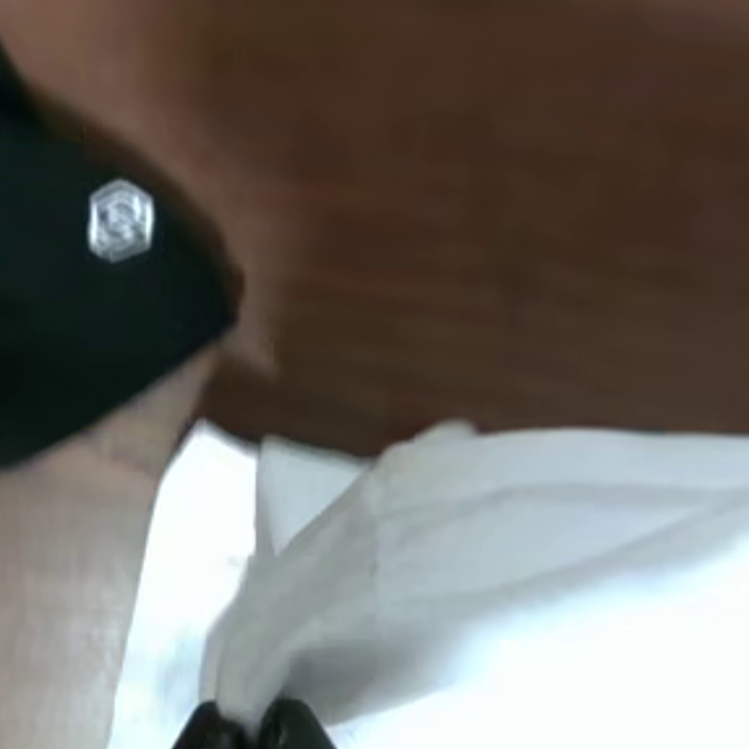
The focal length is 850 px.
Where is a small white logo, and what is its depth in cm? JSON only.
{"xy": [123, 207], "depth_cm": 22.3}
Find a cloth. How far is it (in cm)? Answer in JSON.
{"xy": [679, 661], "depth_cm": 19.3}
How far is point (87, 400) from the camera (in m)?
0.241
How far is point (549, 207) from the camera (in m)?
0.240
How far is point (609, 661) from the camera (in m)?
0.190
